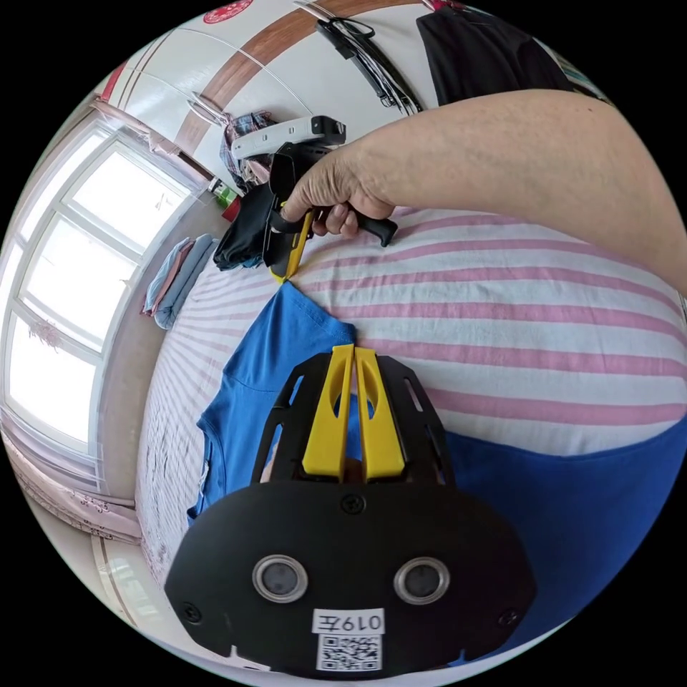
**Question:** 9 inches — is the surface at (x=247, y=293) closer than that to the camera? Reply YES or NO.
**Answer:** NO

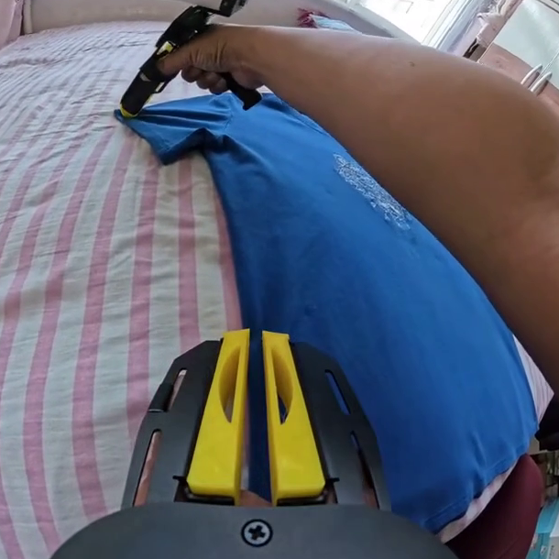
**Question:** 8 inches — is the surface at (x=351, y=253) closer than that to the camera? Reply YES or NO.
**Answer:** NO

